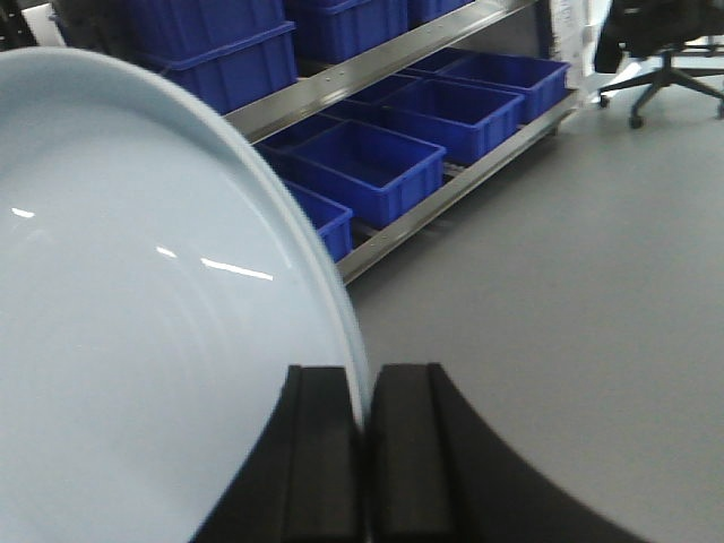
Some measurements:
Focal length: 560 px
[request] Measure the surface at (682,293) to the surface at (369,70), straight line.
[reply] ~1.14 metres
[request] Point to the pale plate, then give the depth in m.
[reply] (137,341), 0.18 metres
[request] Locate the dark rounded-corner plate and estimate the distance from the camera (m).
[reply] The camera can't see the dark rounded-corner plate from here.
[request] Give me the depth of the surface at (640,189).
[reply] ~2.08 metres
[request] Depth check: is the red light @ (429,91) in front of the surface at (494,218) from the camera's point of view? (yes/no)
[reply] I can't find the red light in this picture.
